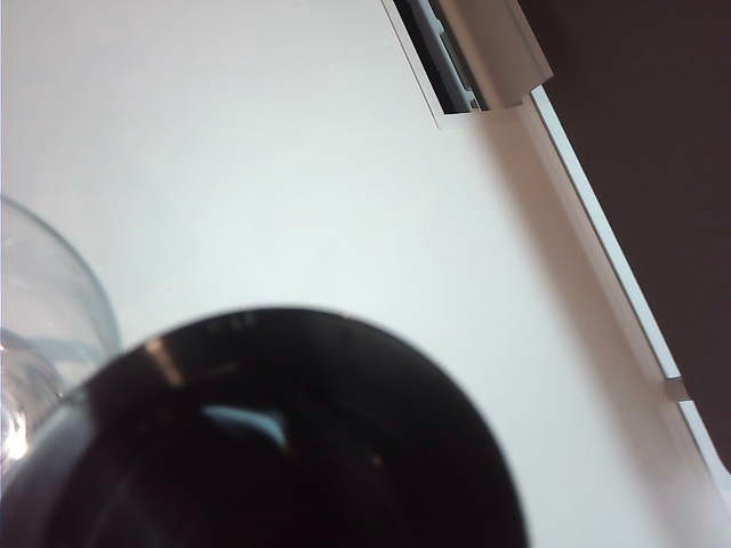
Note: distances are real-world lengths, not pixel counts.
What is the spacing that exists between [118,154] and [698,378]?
0.501m

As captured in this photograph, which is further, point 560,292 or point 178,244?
point 560,292

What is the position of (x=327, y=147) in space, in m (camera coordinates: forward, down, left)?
(0.381, -0.091, 0.033)

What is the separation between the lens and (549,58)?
19.72 inches

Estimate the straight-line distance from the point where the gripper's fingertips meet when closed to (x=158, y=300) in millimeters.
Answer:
217

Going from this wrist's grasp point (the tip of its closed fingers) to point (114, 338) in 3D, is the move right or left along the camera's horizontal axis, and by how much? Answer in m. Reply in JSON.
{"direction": "left", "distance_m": 0.123}

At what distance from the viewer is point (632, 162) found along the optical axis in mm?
468

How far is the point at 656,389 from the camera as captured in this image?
498mm

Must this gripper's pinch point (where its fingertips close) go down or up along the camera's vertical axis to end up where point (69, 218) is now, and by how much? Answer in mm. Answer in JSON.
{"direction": "up", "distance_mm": 65}

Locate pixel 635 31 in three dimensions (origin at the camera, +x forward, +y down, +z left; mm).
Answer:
(435, -201, -220)

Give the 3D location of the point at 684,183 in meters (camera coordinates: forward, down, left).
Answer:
(0.437, -0.075, -0.262)

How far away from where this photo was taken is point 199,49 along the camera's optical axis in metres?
0.351

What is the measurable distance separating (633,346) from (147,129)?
17.98 inches

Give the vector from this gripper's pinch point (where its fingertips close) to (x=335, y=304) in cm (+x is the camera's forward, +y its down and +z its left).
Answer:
(24.6, -1.6, 1.5)

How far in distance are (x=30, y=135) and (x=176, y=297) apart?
0.114m

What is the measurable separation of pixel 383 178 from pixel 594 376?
25.4 centimetres

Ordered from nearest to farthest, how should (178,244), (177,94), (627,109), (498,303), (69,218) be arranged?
(69,218) < (178,244) < (177,94) < (498,303) < (627,109)

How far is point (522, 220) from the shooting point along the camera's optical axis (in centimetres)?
47.3

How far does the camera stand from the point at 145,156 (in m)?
0.306

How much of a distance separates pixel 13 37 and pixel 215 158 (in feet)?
0.407

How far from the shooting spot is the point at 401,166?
16.35 inches

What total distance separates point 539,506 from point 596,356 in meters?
0.152

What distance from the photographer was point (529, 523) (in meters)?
0.365

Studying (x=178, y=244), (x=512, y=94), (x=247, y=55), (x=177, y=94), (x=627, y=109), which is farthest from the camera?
(x=512, y=94)

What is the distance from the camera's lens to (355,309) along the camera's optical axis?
1.143 ft

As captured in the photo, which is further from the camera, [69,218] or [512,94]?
[512,94]

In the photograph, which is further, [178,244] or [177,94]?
[177,94]
